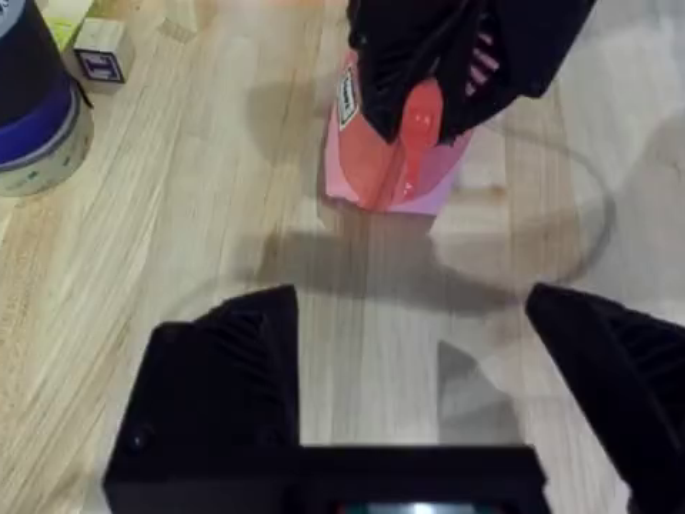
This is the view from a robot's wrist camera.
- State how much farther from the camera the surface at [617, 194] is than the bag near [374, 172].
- 8.1 centimetres
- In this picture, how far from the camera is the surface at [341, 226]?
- 33.7 centimetres
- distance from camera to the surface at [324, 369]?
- 29.6 centimetres
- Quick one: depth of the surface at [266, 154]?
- 35.5 centimetres
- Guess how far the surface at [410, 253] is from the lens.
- 33.4 centimetres
